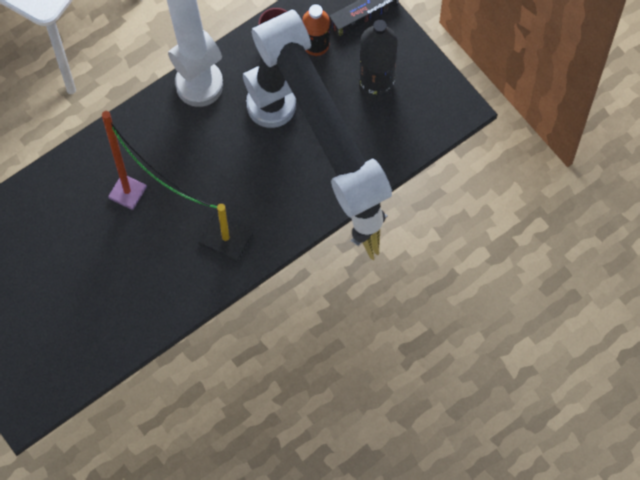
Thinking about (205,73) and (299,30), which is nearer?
(299,30)

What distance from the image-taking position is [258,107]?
4.106 m

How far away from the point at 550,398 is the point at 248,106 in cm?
126.9

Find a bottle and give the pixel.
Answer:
(317,30)

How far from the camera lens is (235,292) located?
159.07 inches

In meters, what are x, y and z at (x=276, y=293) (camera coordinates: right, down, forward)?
(-0.125, 0.154, 4.877)

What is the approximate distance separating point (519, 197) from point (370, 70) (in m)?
1.056

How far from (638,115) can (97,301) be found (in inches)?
74.43

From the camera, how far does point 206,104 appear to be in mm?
4213

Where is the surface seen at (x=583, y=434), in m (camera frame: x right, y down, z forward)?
(0.735, 0.542, 4.719)

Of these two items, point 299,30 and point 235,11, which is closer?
point 299,30

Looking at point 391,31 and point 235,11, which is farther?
point 235,11

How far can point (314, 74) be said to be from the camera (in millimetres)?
3699

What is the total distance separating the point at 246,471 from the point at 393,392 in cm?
46.9

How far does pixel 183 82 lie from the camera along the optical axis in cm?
420.8

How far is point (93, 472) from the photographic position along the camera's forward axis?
468.5 centimetres

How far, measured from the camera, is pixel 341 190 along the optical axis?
361.5cm

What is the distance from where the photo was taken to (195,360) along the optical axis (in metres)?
4.803
